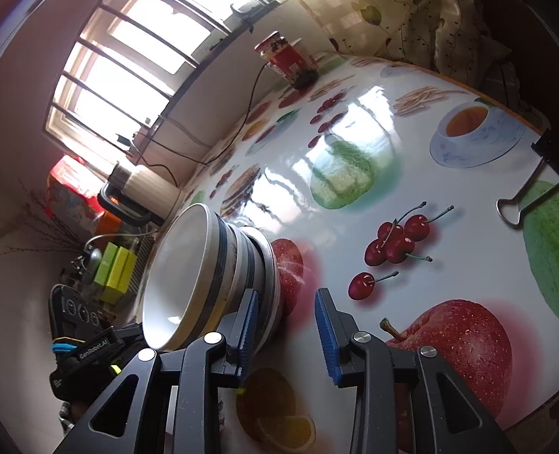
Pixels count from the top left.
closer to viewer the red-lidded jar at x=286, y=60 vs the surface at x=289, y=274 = surface at x=289, y=274
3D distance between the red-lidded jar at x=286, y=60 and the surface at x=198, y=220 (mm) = 379
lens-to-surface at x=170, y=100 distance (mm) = 573
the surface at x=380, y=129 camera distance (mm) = 185
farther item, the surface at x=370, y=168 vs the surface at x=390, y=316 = surface at x=370, y=168
